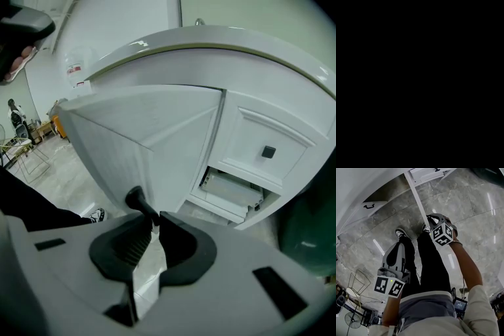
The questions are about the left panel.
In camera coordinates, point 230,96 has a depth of 7 inches.
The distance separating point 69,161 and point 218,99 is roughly 63 inches.
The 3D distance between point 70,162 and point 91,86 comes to 43 inches.
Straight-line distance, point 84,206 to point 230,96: 39 inches.
